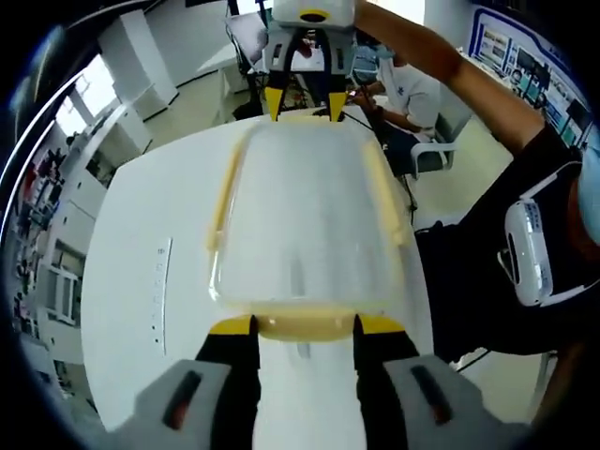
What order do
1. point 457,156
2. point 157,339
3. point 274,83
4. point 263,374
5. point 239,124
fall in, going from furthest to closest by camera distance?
1. point 457,156
2. point 239,124
3. point 157,339
4. point 263,374
5. point 274,83

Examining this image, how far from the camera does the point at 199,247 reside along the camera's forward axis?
1.337 feet

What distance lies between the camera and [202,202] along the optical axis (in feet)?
1.52

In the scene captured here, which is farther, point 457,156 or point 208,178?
point 457,156

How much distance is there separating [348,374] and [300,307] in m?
0.28

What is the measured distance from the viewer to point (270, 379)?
0.27 meters

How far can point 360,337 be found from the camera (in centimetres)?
8.0

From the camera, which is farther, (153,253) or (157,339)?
(153,253)

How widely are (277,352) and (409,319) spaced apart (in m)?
0.25

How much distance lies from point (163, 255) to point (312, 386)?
1.481 feet

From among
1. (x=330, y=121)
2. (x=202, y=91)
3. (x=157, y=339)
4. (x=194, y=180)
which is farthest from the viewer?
(x=202, y=91)

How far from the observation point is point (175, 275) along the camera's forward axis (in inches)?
15.01

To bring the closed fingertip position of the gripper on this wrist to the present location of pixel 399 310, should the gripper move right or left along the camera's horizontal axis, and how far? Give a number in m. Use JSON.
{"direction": "right", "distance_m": 0.177}

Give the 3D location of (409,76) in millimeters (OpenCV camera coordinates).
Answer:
(457, -645, 590)

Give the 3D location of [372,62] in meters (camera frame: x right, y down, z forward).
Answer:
(0.540, -1.285, 1.106)

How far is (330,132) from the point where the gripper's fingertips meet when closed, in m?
0.17

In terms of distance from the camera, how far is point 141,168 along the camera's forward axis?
604 mm

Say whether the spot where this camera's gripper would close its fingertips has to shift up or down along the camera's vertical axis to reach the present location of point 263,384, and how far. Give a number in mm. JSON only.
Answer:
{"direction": "down", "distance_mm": 244}

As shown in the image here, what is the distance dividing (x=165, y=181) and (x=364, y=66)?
5.015 feet

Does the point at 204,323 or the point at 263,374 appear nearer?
the point at 263,374

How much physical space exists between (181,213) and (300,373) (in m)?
0.47

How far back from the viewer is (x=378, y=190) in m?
0.16

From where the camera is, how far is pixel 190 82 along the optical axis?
3172mm

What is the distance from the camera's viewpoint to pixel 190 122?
2.06 meters

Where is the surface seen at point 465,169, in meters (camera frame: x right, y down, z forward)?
(1.456, -0.498, 1.297)

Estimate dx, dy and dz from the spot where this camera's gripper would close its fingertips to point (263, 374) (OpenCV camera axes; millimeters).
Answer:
(-72, 224, 155)

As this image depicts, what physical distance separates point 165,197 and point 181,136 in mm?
2067
